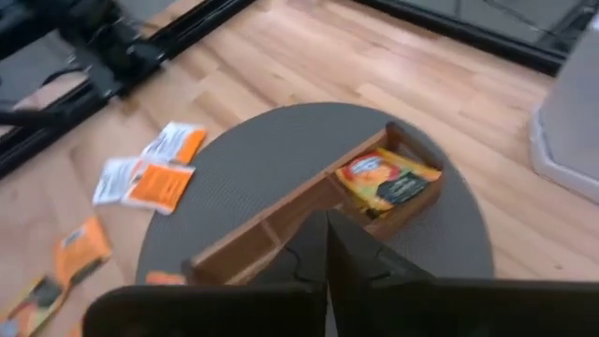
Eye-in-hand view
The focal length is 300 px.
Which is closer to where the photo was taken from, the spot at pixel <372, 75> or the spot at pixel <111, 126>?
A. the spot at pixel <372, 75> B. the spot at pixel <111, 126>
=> A. the spot at pixel <372, 75>
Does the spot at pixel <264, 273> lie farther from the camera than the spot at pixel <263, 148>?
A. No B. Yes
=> A. No
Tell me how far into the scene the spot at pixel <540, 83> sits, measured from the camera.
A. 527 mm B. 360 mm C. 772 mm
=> B. 360 mm
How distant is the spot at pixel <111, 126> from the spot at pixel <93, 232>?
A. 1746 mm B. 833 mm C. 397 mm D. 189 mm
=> D. 189 mm
